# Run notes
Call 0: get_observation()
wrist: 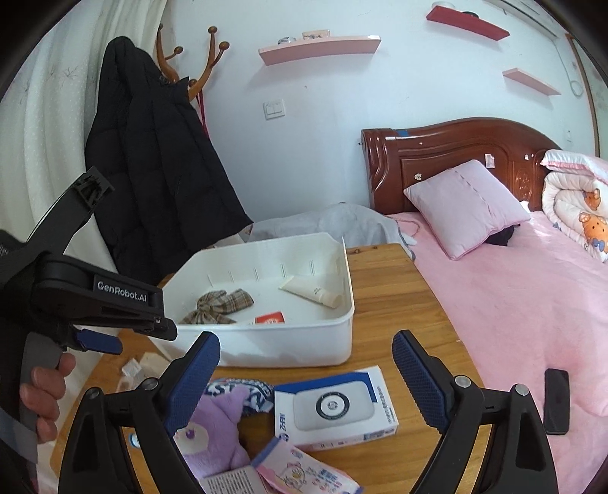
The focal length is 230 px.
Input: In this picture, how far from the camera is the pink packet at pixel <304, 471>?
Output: 14.1 cm or so.
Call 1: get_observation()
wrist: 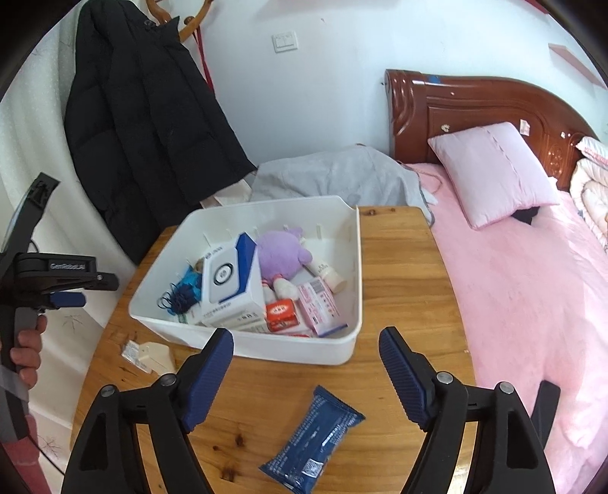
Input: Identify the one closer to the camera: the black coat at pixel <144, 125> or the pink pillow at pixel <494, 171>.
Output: That would be the black coat.
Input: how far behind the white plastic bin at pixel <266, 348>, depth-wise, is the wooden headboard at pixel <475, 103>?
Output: Estimated 28.2 cm.
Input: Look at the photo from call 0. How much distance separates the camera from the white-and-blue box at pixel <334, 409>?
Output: Estimated at 19.4 cm.
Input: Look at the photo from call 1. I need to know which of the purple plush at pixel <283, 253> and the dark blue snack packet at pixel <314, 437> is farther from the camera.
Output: The more distant is the purple plush.
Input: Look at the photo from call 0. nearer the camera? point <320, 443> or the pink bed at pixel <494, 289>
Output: Point <320, 443>, I think.
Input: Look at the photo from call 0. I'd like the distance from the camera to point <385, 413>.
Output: I'd say 17.8 cm.
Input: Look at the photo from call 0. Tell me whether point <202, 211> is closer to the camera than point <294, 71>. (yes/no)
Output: yes
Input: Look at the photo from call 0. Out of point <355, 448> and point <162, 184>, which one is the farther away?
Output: Point <162, 184>, it's more distant.
